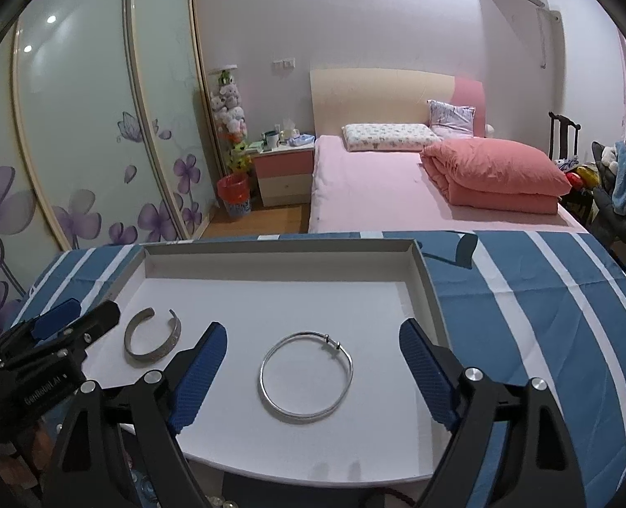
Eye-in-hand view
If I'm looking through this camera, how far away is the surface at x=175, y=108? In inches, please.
approx. 53.3 in
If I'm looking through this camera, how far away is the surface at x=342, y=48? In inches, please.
approx. 58.5 in
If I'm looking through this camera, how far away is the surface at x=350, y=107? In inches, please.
approx. 67.9 in
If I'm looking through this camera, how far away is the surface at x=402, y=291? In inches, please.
approx. 9.1 in
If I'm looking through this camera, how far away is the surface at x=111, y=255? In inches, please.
approx. 13.5 in
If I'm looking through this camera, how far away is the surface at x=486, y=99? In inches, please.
approx. 61.0 in
